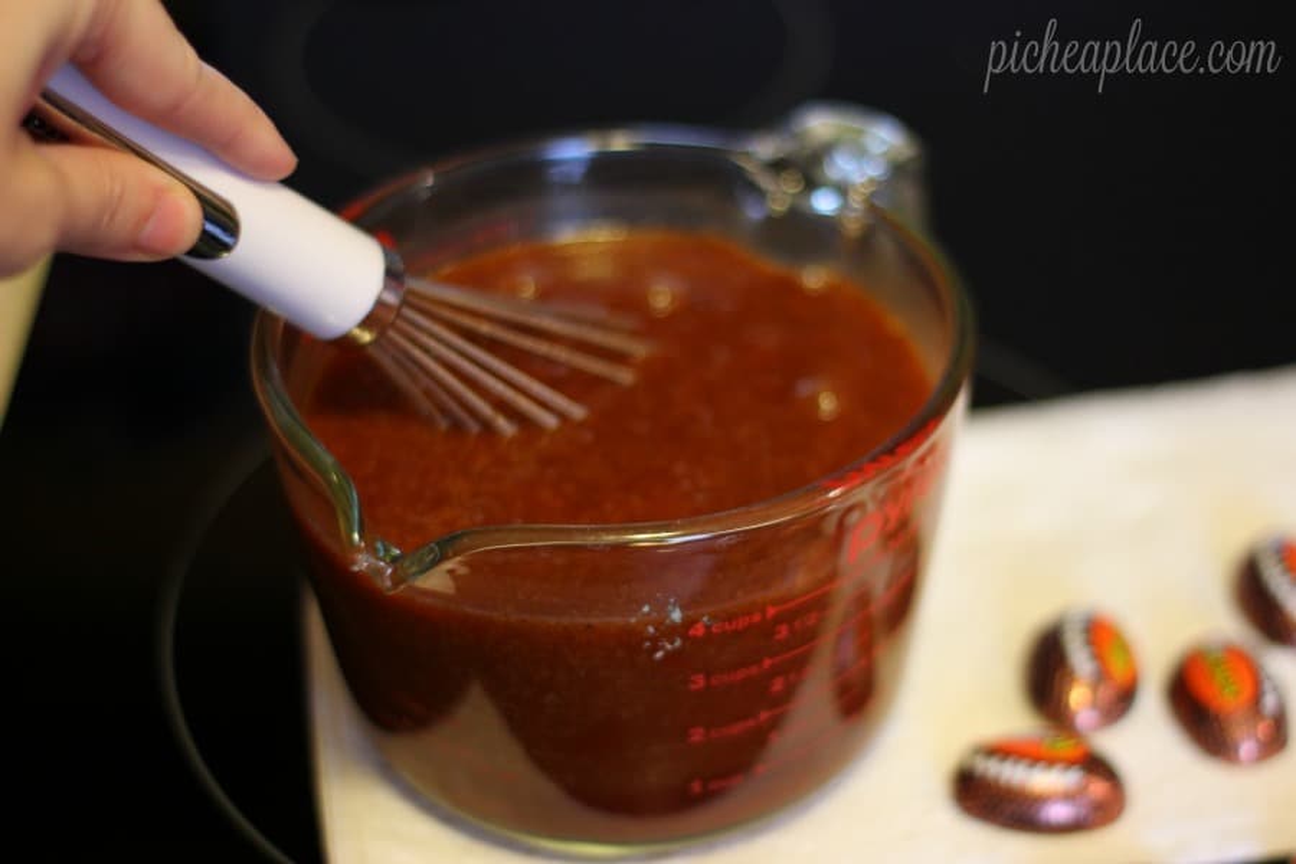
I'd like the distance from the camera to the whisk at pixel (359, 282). Close to 45.5 centimetres.
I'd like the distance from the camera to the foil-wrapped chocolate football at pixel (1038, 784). Close to 48.2 centimetres.
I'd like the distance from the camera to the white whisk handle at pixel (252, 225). Close to 42.8 centimetres.
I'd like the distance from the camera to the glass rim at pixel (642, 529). Close to 42.2 centimetres.
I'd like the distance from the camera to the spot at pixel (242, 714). Close to 50.9 centimetres.
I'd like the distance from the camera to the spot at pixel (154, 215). Close to 39.0 centimetres.
